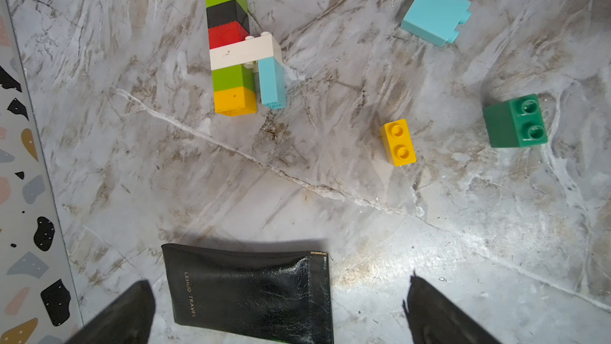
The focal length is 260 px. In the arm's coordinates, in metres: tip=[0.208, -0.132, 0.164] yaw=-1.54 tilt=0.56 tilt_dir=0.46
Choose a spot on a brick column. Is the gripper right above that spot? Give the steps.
Brick column: pixel (233, 47)
Going straight down, the gripper lands at: (321, 207)
Offset right in the picture ~ -0.079 m
Offset up in the picture ~ 0.144 m
Picture right, in the arm's axes = (cos(yaw), sin(yaw)) = (cos(-1.54), sin(-1.54)) = (0.031, -1.000)
Picture up, in the arm's axes = (-sin(yaw), cos(yaw)) = (1.000, 0.031)
Move = offset right * picture right + offset up * picture up = -0.079 * (0.031, -1.000) + 0.144 * (1.000, 0.031) = (0.142, 0.083) m
New position = tip + move = (0.208, -0.132) + (0.142, 0.083) = (0.350, -0.049) m
Distance to move = sqrt(0.142**2 + 0.083**2) = 0.164 m
Lined up (within 0.02 m)? 0.164 >= 0.02, so no
